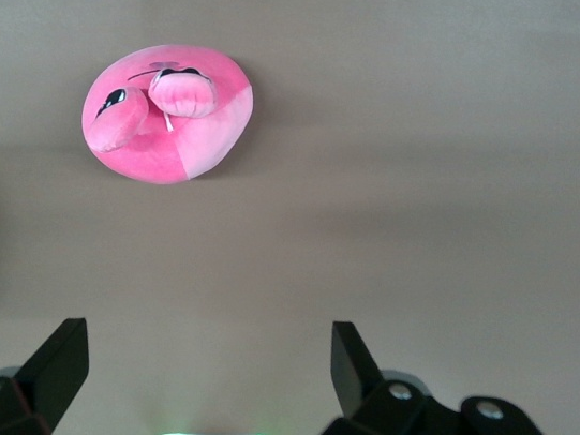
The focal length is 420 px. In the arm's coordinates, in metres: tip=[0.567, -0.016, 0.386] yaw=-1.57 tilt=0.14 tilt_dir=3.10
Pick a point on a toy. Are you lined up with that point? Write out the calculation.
Toy: pixel (169, 114)
Going straight down, the gripper lands at: (231, 151)
Error right in the picture: about -0.047 m
Error up in the picture: about 0.066 m
Picture right, in the arm's axes = (cos(yaw), sin(yaw)) = (cos(-1.57), sin(-1.57)) = (0.001, -1.000)
Picture up, in the arm's axes = (-sin(yaw), cos(yaw)) = (1.000, 0.001)
Move = error right * picture right + error up * picture up = -0.047 * (0.001, -1.000) + 0.066 * (1.000, 0.001) = (0.066, 0.047) m
Goal = tip + move = (0.567, -0.016) + (0.066, 0.047) = (0.633, 0.031) m
Distance to move = sqrt(0.066^2 + 0.047^2) = 0.081 m
Lined up (within 0.02 m)? 0.081 >= 0.02, so no
